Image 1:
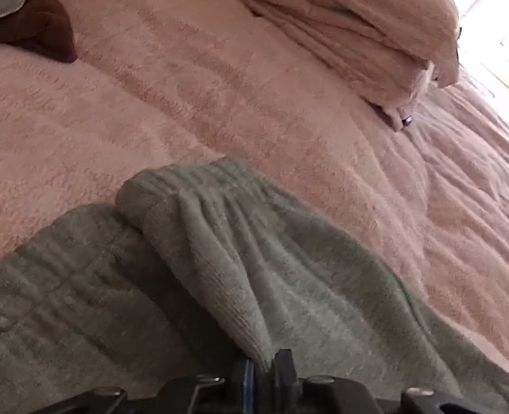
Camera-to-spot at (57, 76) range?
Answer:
12.0 inches
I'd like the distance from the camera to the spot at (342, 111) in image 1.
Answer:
19.4 inches
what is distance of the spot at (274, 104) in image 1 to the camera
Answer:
16.9 inches
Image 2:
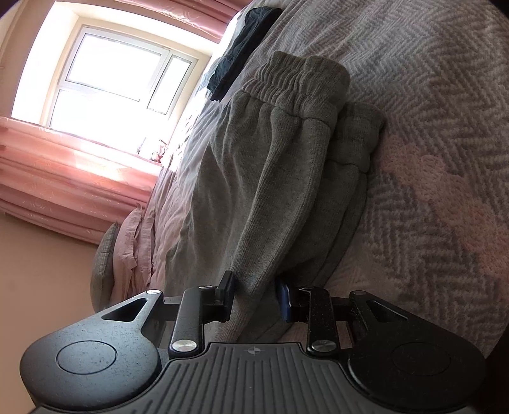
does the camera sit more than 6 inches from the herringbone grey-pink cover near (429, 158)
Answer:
no
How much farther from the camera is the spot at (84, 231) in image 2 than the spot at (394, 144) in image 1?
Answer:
53.1 inches
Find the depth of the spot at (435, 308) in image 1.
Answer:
13.7 inches
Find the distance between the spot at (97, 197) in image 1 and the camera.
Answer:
9.0 inches
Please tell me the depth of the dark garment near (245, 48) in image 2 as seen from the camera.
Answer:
16.7 inches
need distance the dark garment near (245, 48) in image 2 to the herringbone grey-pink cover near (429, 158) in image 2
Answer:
19.7 inches
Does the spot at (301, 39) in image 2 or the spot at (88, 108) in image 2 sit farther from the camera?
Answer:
the spot at (88, 108) in image 2
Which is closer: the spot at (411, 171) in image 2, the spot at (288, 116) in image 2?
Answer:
the spot at (411, 171) in image 2
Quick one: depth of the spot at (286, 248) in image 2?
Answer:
4.6 inches
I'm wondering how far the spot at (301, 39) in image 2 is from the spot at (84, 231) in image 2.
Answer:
94.9 inches
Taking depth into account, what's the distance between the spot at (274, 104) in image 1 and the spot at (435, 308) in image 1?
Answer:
9.3 inches
